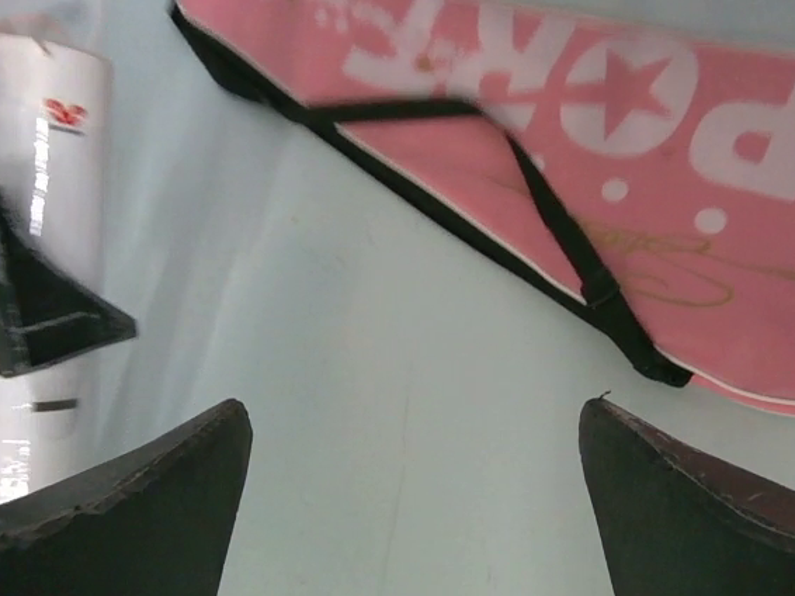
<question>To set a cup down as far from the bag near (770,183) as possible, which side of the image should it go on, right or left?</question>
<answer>left</answer>
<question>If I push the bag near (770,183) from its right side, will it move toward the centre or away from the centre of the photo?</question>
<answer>toward the centre</answer>
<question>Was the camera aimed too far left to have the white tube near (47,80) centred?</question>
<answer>no</answer>
